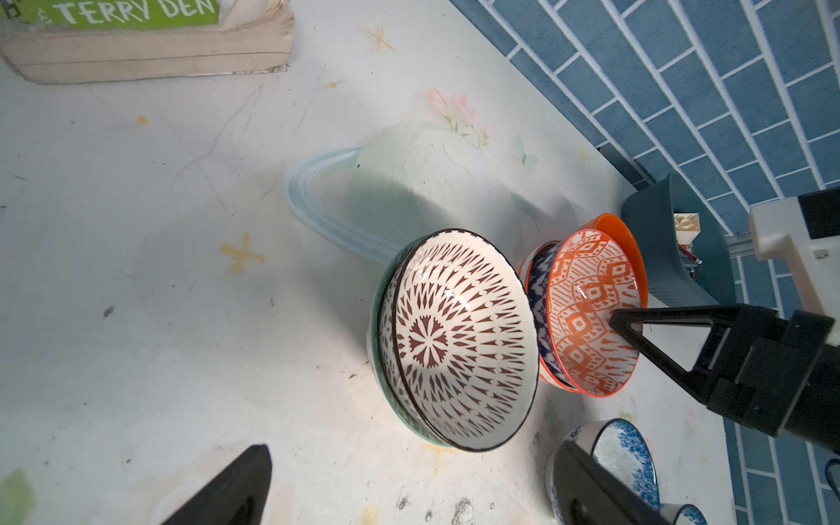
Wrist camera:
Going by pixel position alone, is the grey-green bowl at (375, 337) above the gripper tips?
yes

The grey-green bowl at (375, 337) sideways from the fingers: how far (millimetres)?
left 18 millimetres

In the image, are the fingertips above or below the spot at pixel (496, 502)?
above

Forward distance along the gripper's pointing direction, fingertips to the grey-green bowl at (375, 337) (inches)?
2.3 inches

